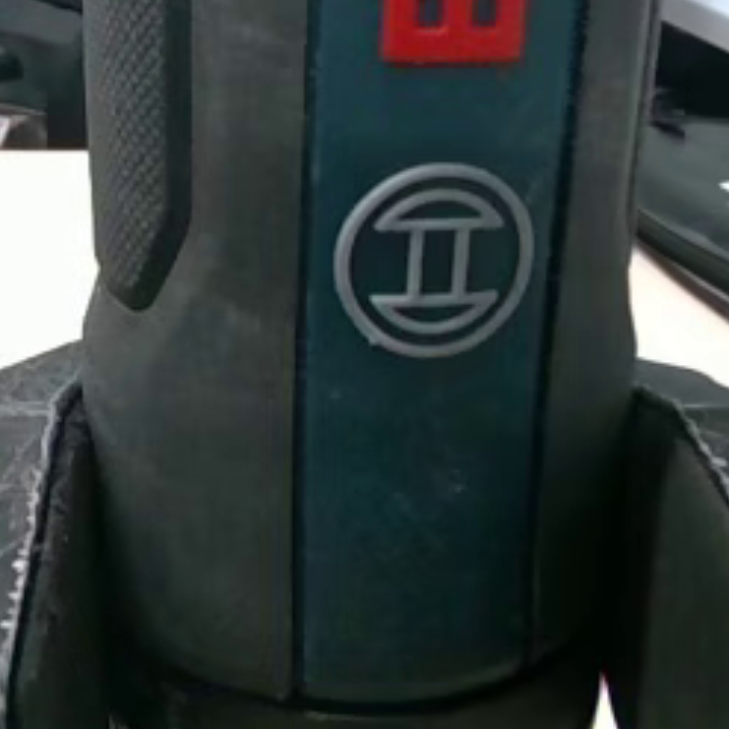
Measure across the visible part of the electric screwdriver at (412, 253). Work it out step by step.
Physical size ≈ 3.3 cm
Edge pixels: (98, 253), (630, 253)
Apparent size = 630 − 98 = 532 px
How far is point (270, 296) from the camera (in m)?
0.07
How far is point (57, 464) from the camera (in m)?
0.07
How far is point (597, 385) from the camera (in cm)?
7.3
